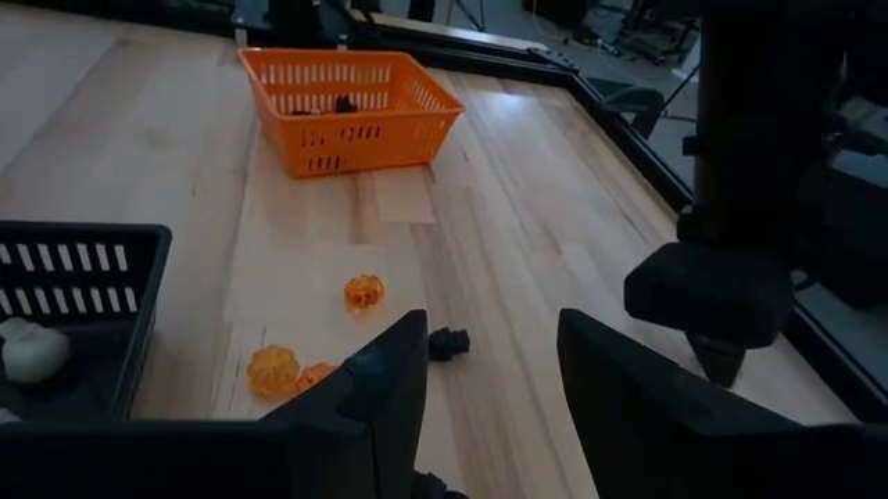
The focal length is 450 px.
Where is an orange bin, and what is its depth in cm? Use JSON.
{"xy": [386, 136], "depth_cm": 34.9}
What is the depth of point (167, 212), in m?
0.28
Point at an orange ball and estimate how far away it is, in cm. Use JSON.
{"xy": [272, 369], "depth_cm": 20.9}
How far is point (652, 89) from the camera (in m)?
0.56
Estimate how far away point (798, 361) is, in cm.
32.1
